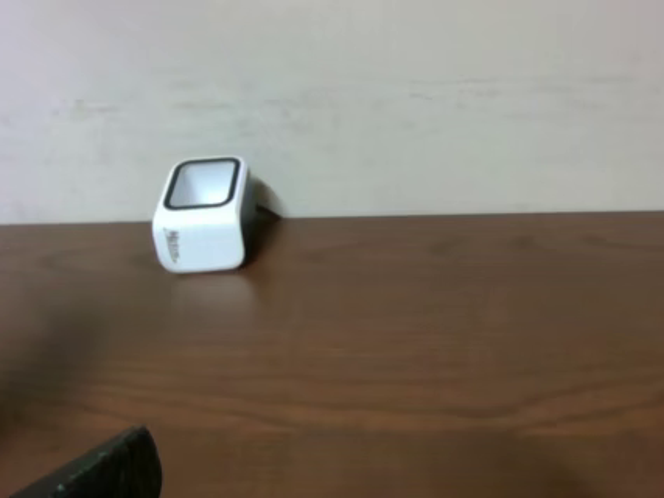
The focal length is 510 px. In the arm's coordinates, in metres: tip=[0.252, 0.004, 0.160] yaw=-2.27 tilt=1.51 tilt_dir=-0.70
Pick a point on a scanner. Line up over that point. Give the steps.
Scanner: pixel (201, 217)
Going straight down, the gripper lands: below the image
Gap right in the image ≈ -0.199 m
Gap up in the image ≈ 0.383 m
Image right, in the arm's axes = (cos(yaw), sin(yaw)) = (cos(-2.27), sin(-2.27)) = (-0.644, -0.765)
Image up, in the arm's axes = (-sin(yaw), cos(yaw)) = (0.765, -0.644)
Move = gap right × image right + gap up × image up = -0.199 × (-0.644, -0.765) + 0.383 × (0.765, -0.644) = (0.421, -0.094) m
Target = tip + move = (0.252, 0.004) + (0.421, -0.094) = (0.673, -0.090) m
Distance to move = √(0.421² + (-0.094)²) = 0.431 m
Lined up before the move (within 0.02 m)? 0.431 ≥ 0.02, so no
